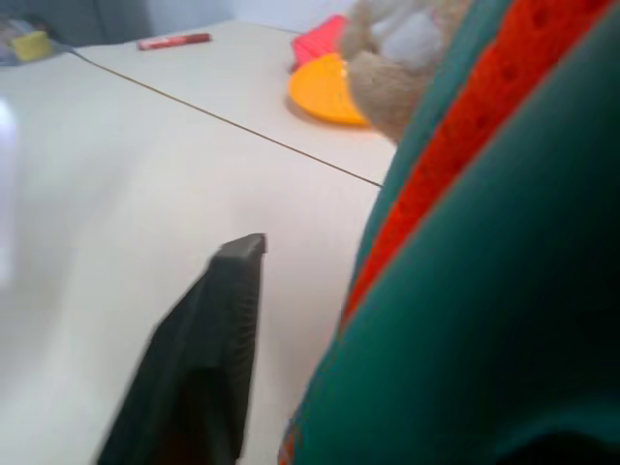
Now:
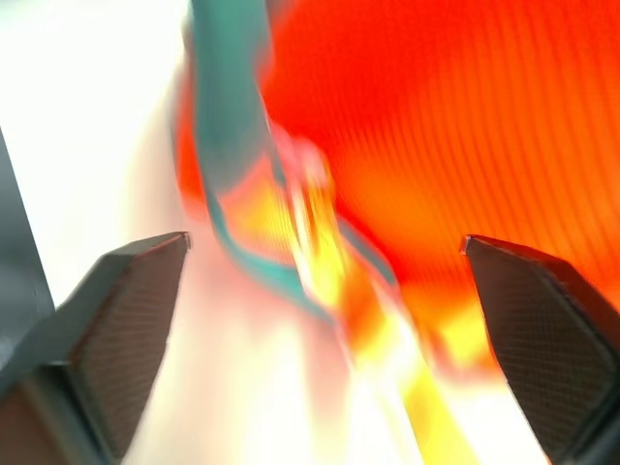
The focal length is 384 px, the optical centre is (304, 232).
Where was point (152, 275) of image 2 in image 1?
on the gripper
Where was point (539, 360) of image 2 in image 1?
on the gripper
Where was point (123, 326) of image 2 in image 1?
on the gripper
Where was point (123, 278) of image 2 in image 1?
on the gripper
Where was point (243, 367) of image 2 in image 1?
out of view
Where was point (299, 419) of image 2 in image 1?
out of view
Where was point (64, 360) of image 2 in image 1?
on the gripper
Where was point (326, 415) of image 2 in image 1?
out of view
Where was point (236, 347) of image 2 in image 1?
out of view
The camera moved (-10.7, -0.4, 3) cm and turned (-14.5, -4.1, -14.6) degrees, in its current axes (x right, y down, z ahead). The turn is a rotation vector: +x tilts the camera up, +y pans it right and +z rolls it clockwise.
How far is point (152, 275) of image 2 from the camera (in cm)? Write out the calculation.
Same point in image 1: it moves with the camera, so can't triangulate
Estimated depth ≈ 7.9 cm
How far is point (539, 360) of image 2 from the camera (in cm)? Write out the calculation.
Same point in image 1: it moves with the camera, so can't triangulate
Estimated depth ≈ 7.3 cm
